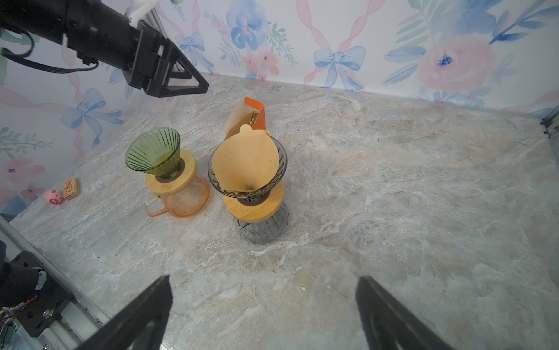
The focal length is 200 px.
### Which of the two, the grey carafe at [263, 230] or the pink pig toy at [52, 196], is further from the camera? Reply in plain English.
The pink pig toy lies farther out.

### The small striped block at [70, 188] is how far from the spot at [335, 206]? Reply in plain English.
Straight line: 67.4 centimeters.

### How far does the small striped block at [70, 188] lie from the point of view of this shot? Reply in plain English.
Depth: 52.2 centimeters.

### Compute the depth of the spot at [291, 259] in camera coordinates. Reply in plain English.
I'd say 35.7 centimeters.

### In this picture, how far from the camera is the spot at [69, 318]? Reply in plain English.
The spot at [69, 318] sits about 35.5 centimeters away.

